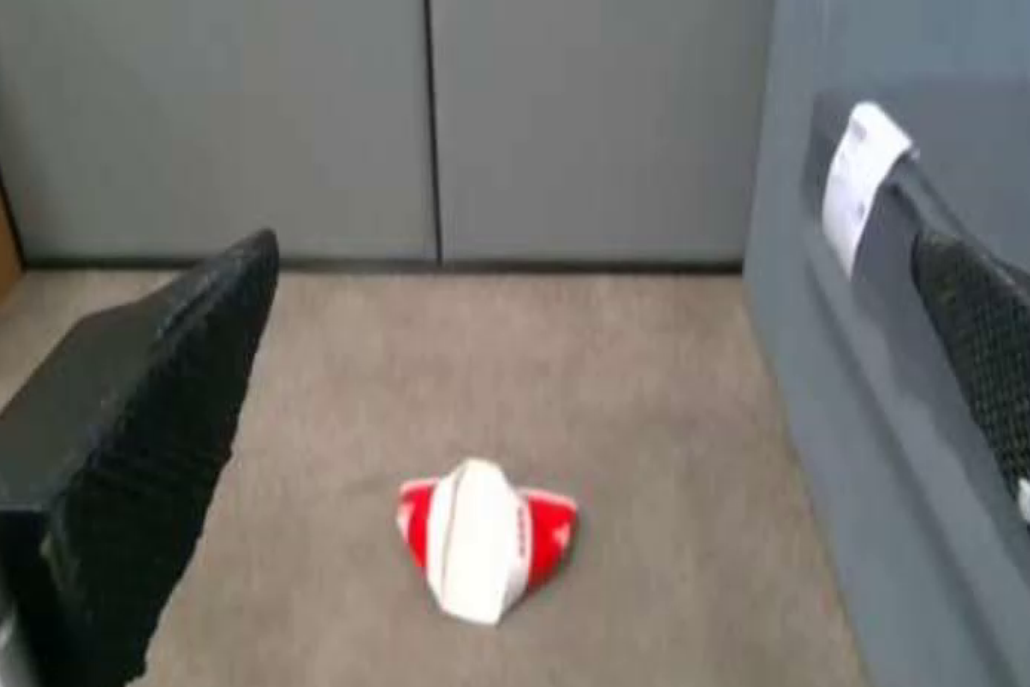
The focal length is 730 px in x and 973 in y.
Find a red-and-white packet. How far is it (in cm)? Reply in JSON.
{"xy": [483, 536], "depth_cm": 62.9}
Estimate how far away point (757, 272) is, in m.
0.88
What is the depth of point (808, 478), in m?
0.69
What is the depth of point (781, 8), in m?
0.80
